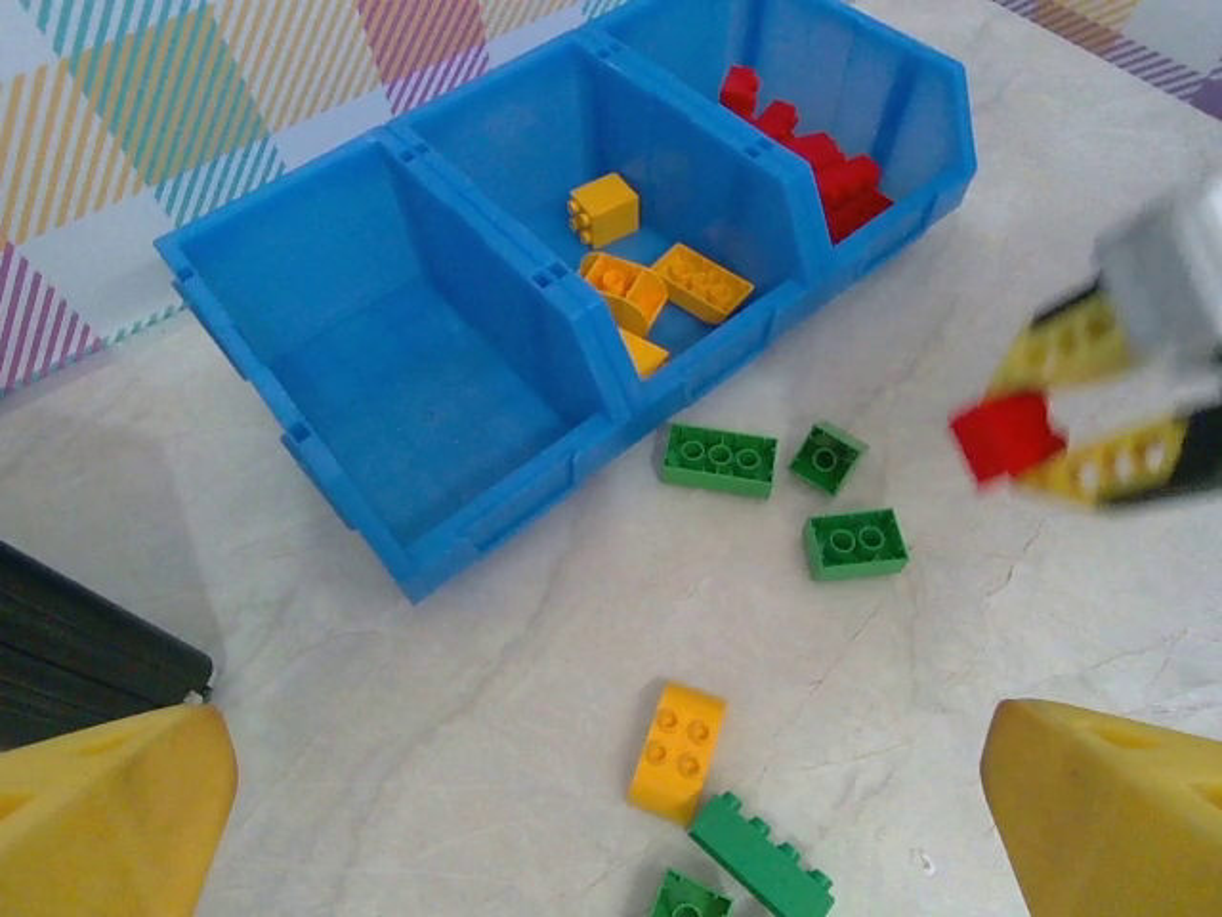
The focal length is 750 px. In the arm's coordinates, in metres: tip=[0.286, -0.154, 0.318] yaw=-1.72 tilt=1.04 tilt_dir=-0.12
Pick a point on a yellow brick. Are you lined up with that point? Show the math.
Yellow brick: pixel (669, 782)
Spot straight below the gripper: (630, 894)
Offset right in the image: about 0.019 m
Offset up in the image: about 0.044 m
Image right, in the arm's axes = (cos(yaw), sin(yaw)) = (cos(-1.72), sin(-1.72)) = (-0.149, -0.989)
Image up, in the arm's axes = (-sin(yaw), cos(yaw)) = (0.989, -0.149)
Move = offset right * image right + offset up * image up = 0.019 * (-0.149, -0.989) + 0.044 * (0.989, -0.149) = (0.041, -0.025) m
Goal = tip + move = (0.286, -0.154) + (0.041, -0.025) = (0.327, -0.179) m
Distance to move = sqrt(0.041^2 + (-0.025)^2) = 0.048 m
Lined up (within 0.02 m)? 0.048 >= 0.02, so no
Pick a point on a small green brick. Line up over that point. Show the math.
Small green brick: pixel (829, 453)
Spot straight below the gripper: (630, 894)
Offset right in the image: about 0.121 m
Offset up in the image: about 0.220 m
Image right, in the arm's axes = (cos(yaw), sin(yaw)) = (cos(-1.72), sin(-1.72)) = (-0.149, -0.989)
Image up, in the arm's axes = (-sin(yaw), cos(yaw)) = (0.989, -0.149)
Move = offset right * image right + offset up * image up = 0.121 * (-0.149, -0.989) + 0.220 * (0.989, -0.149) = (0.200, -0.152) m
Goal = tip + move = (0.286, -0.154) + (0.200, -0.152) = (0.486, -0.306) m
Distance to move = sqrt(0.200^2 + (-0.152)^2) = 0.251 m
Lined up before moving (within 0.02 m)? 0.251 >= 0.02, so no
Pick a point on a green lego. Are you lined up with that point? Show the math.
Green lego: pixel (854, 545)
Spot straight below the gripper: (630, 894)
Offset right in the image: about 0.125 m
Offset up in the image: about 0.163 m
Image right, in the arm's axes = (cos(yaw), sin(yaw)) = (cos(-1.72), sin(-1.72)) = (-0.149, -0.989)
Image up, in the arm's axes = (-sin(yaw), cos(yaw)) = (0.989, -0.149)
Move = offset right * image right + offset up * image up = 0.125 * (-0.149, -0.989) + 0.163 * (0.989, -0.149) = (0.143, -0.148) m
Goal = tip + move = (0.286, -0.154) + (0.143, -0.148) = (0.429, -0.302) m
Distance to move = sqrt(0.143^2 + (-0.148)^2) = 0.206 m
Lined up (within 0.02 m)? 0.206 >= 0.02, so no
